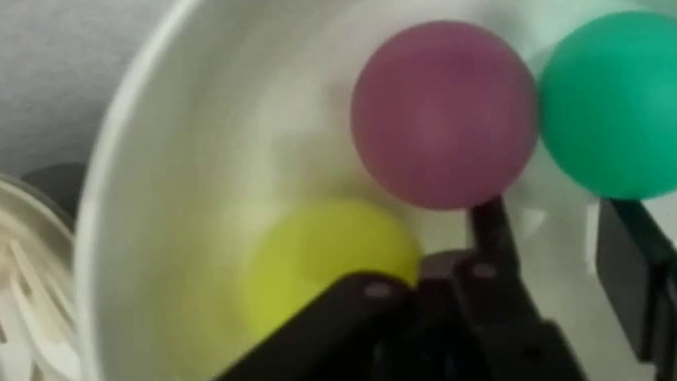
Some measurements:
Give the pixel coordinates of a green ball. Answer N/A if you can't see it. 635,106
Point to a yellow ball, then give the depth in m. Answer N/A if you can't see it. 329,251, 0.159m
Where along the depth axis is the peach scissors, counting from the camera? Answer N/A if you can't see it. N/A
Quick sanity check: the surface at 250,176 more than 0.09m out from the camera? Yep
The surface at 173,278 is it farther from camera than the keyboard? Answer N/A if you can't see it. N/A
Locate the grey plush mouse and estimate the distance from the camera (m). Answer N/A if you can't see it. N/A
